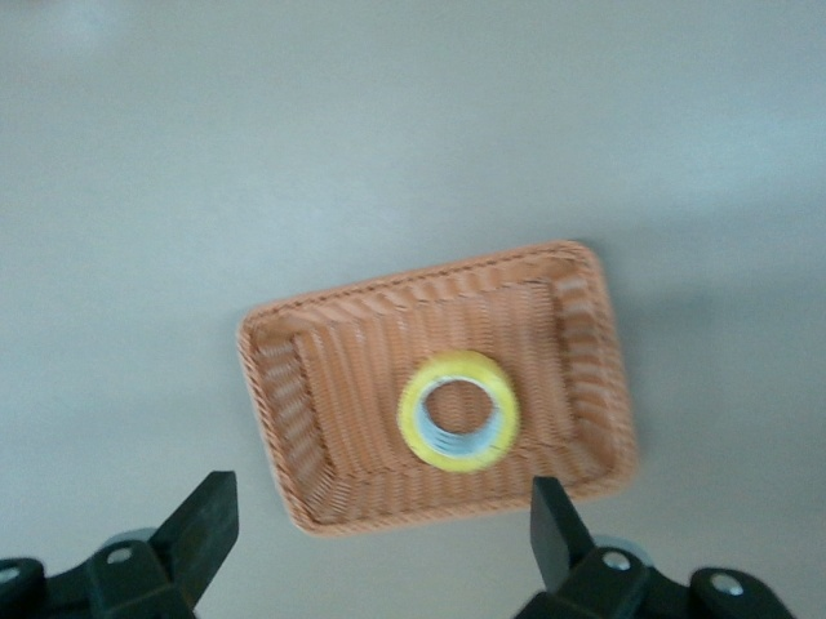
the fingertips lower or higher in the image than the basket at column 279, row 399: Lower.
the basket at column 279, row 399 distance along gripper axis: 341 millimetres.
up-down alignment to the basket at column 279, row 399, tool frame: Down by 54 millimetres.
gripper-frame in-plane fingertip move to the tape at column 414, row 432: Right by 8 millimetres / down by 81 millimetres.
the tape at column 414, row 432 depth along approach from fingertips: 320 millimetres.
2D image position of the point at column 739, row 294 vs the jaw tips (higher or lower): Higher.
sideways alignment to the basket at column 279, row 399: Left by 130 millimetres.
